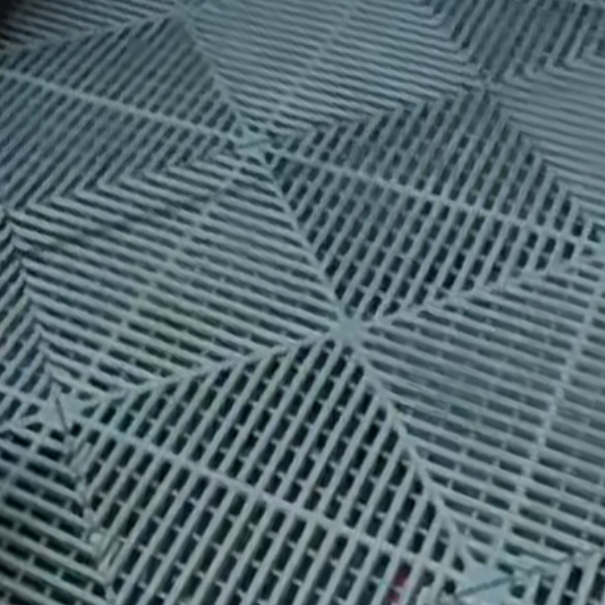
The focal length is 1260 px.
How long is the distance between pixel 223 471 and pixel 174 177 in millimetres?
256

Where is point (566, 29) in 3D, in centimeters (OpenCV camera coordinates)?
(21.4, -22.2, 102.6)

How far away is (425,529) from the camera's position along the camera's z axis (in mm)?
748

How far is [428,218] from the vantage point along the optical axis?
0.899 metres

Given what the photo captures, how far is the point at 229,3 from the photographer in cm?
105.8

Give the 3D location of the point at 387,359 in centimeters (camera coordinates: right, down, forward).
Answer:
(5.4, 3.5, 82.7)

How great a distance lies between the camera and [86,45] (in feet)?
3.410

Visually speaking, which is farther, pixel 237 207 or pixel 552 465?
pixel 237 207

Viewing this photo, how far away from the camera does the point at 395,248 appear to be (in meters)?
0.890

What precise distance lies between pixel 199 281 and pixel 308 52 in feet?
0.803

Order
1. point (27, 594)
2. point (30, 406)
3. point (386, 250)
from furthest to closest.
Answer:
1. point (386, 250)
2. point (30, 406)
3. point (27, 594)

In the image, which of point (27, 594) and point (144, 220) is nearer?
point (27, 594)

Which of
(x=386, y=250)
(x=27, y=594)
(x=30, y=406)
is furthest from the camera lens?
(x=386, y=250)

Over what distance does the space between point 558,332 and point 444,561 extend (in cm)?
18.5

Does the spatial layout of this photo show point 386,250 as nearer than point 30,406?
No

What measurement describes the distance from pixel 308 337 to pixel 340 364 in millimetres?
30

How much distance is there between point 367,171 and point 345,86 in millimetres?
95

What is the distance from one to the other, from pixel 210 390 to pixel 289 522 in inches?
4.21

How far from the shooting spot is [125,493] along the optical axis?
76.7cm

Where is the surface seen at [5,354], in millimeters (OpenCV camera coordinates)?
(-197, 35, 836)

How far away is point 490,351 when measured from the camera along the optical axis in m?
0.831

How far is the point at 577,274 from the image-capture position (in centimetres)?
86.9

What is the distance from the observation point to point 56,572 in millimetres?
732
